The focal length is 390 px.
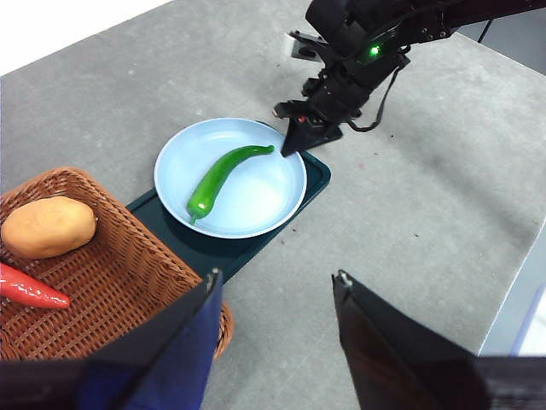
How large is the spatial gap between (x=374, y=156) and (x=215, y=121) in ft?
0.816

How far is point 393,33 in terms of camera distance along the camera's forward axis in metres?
0.411

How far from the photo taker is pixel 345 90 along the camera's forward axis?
0.471 meters

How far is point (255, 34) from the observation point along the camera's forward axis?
75.4 cm

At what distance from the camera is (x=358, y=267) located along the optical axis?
48.7 cm

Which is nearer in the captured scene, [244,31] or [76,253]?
[76,253]

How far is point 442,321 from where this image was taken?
1.501 feet

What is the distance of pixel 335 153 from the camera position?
0.597 meters

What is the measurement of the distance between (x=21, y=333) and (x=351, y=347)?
40.5 centimetres

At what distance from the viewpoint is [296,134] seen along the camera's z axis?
53.8 cm

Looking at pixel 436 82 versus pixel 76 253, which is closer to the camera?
pixel 76 253

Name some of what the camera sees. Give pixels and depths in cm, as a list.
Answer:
- plate (256, 200): 52.7 cm
- pepper (223, 176): 52.4 cm
- tray (184, 244): 47.8 cm

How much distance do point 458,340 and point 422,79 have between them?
485 millimetres

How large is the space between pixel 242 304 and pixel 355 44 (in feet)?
1.030

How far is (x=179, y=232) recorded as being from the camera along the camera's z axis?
19.17 inches

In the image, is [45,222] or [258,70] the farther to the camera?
[258,70]

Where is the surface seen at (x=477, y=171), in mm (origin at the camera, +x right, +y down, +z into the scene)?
(307, -53, 605)

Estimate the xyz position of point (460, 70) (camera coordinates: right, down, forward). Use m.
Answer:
(0.350, -0.261, 0.754)
